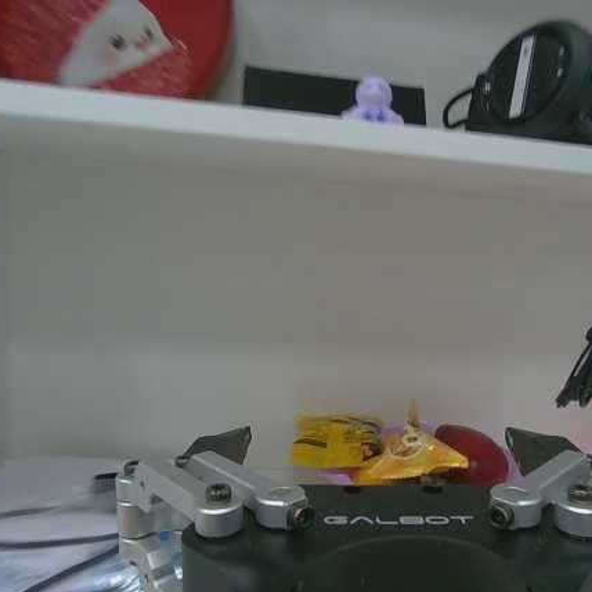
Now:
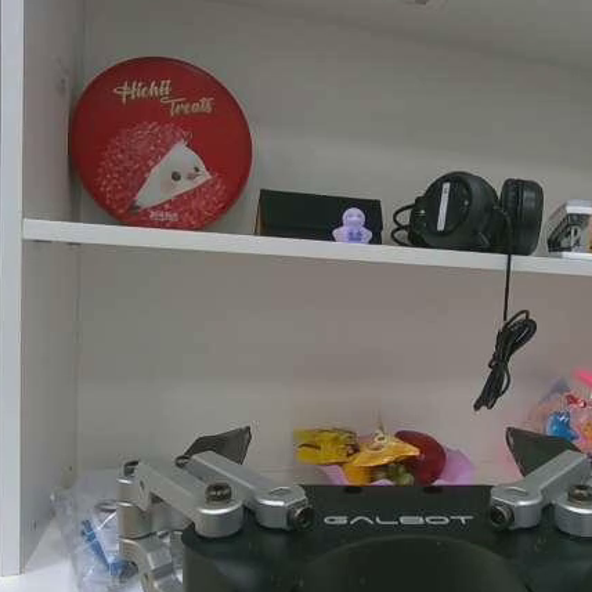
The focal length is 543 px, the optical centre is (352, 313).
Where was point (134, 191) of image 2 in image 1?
[57, 64]
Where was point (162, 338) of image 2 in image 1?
[118, 285]
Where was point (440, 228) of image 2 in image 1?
[515, 113]
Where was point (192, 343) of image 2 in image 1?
[160, 294]
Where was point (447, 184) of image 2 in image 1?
[529, 41]
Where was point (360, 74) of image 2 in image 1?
out of view
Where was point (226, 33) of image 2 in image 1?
out of view
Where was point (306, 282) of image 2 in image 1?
[318, 214]
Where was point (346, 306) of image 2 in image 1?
[374, 249]
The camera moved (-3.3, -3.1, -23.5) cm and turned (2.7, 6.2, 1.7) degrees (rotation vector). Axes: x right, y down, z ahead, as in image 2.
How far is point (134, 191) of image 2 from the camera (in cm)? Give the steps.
Match in image 1: (57, 64)
Lens distortion: small
Corrected for the turn = (57, 64) rotated by (-2.7, -6.2, -1.7) degrees = (-24, 89)
Disparity in x = -24 - 134 = -158 px
Pixels from centre = -24 - 352 = -376 px
Depth = (focal length · move right - pixels from centre · move ahead) / disparity = (543 · (-3.3) - (-376) · (-23.5)) / (-158) = (-1791.9 - 8836) / (-158) = -10627.9 / (-158) = 67.3 cm
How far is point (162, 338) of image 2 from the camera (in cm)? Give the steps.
Match in image 1: (118, 285)
Lens distortion: small
Corrected for the turn = (118, 285) rotated by (-2.7, -6.2, -1.7) degrees = (45, 318)
Disparity in x = 45 - 162 = -117 px
Pixels from centre = 45 - 352 = -307 px
Depth = (focal length · move right - pixels from centre · move ahead) / disparity = (543 · (-3.3) - (-307) · (-23.5)) / (-117) = (-1791.9 - 7214.5) / (-117) = -9006.4 / (-117) = 77.0 cm
